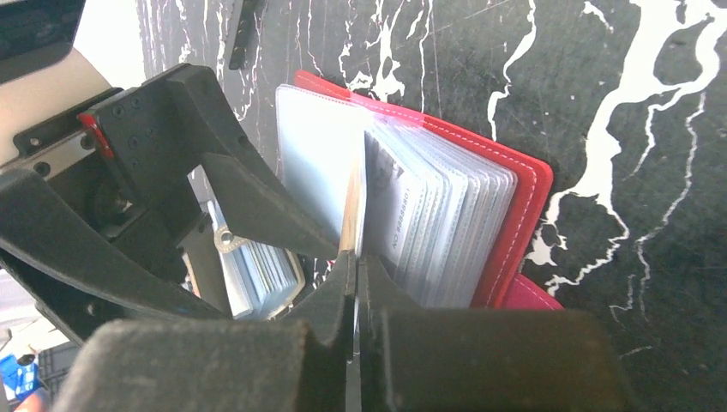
I'd like the distance from the camera to pixel (44, 131).
1: 5.6 inches
2: 10.9 inches

1

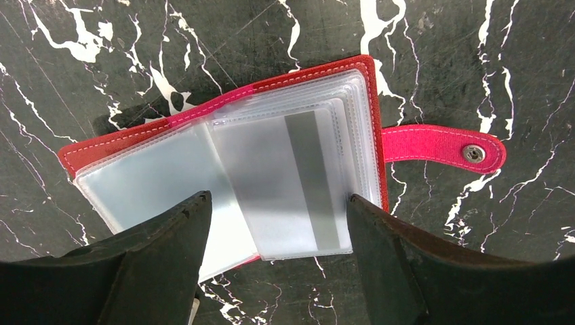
I'd like the distance from the camera to pixel (525, 210).
1: 4.2 inches
2: 7.6 inches

2

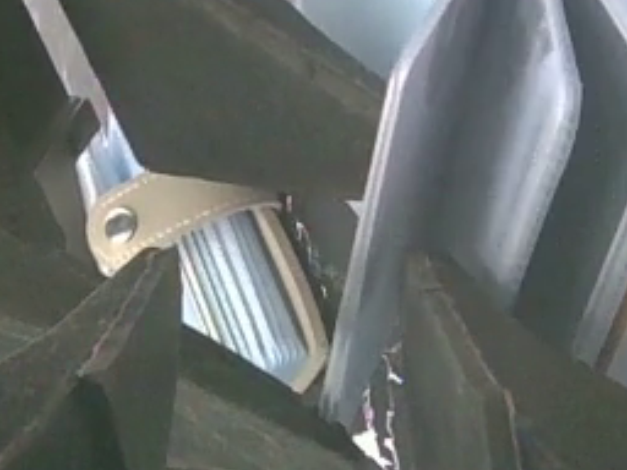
I'd like the distance from the camera to pixel (177, 236).
1: 11.3 inches
2: 19.5 inches

1

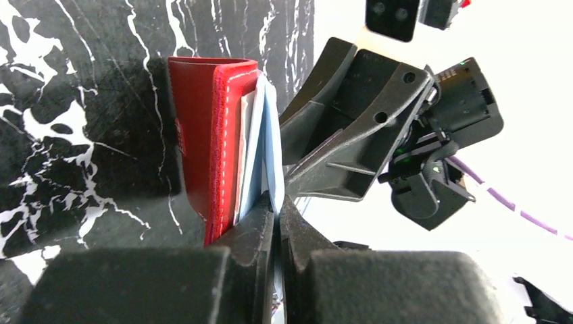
I'd like the distance from the camera to pixel (420, 97).
1: 10.9 inches
2: 5.4 inches
3: 7.7 inches

3

